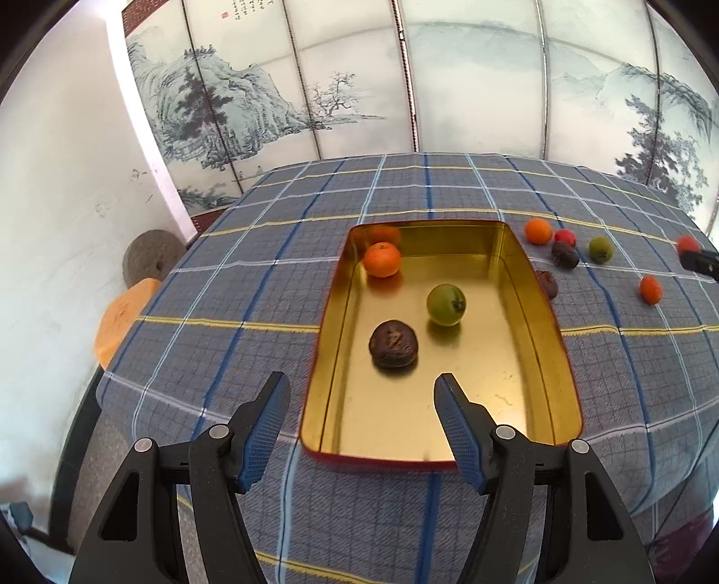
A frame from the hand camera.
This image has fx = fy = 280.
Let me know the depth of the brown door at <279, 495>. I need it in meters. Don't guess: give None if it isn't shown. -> None
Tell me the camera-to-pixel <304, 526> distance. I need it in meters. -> I'd say 0.145m.
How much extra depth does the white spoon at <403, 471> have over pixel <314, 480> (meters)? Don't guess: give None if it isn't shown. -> None
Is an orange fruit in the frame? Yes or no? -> yes
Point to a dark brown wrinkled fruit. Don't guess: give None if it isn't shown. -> <394, 343>
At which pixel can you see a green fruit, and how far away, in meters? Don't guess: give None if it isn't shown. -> <446, 304>, 0.222m
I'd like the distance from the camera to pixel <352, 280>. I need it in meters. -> Around 0.295m.
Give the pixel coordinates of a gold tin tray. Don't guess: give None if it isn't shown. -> <530, 324>
